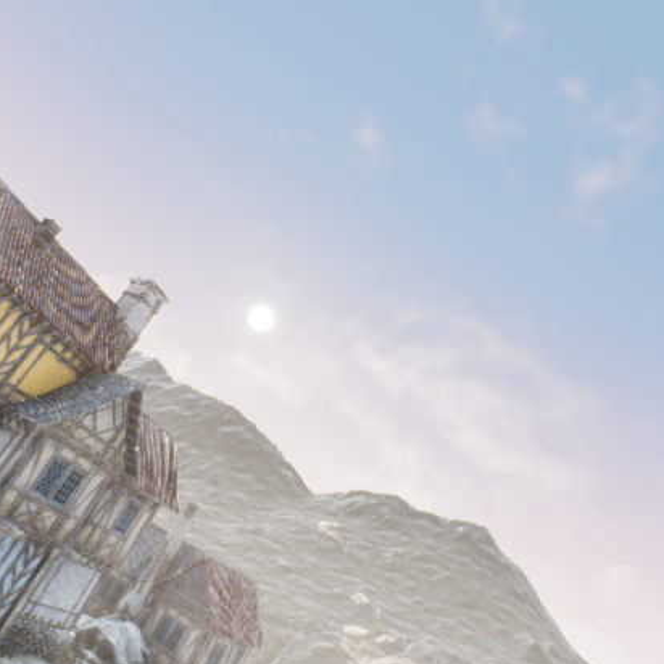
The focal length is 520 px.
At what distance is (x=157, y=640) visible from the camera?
26878 millimetres

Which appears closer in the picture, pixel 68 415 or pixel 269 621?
pixel 68 415

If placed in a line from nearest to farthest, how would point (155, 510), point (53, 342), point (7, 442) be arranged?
point (7, 442), point (53, 342), point (155, 510)

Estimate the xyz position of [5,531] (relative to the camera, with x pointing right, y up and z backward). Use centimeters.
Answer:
(-984, -600, -1473)

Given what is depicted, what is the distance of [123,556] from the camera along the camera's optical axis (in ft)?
70.8

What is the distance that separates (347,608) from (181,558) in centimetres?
5771

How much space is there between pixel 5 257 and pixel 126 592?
22397mm

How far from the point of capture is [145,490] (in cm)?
2152

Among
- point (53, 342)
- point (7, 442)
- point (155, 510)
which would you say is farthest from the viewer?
point (155, 510)

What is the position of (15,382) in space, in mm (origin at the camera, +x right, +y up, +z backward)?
(-10811, -1758, -16744)

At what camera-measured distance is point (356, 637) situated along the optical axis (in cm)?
7122

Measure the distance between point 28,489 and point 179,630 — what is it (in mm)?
15515

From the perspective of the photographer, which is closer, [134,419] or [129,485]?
[134,419]

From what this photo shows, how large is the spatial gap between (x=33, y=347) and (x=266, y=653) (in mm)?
53871

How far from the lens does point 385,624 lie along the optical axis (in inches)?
3128

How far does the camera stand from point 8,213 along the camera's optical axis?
55.0 feet

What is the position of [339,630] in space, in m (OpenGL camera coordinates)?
(0.70, -41.34, -70.98)

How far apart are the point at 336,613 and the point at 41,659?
6606cm

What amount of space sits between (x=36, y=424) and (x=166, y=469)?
28.8 feet

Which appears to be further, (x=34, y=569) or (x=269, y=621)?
(x=269, y=621)

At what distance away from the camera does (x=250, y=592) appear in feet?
109

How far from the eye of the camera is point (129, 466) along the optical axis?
63.4ft

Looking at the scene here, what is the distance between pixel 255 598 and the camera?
1321 inches
